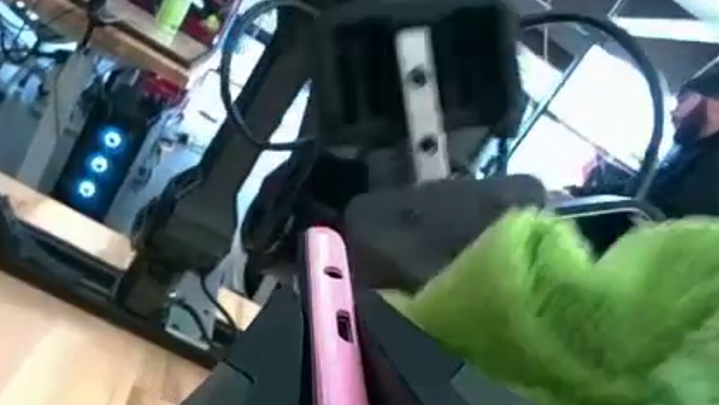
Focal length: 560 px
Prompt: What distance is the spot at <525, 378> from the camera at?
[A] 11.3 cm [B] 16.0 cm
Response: A

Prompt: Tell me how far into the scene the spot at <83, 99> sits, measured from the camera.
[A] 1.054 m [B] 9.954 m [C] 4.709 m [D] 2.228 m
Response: D

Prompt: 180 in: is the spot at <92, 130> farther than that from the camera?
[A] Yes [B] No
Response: B

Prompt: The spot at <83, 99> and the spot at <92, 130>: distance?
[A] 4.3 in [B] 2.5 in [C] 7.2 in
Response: C

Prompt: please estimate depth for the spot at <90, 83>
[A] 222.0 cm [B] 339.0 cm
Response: A

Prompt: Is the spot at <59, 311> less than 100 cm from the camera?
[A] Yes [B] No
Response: A

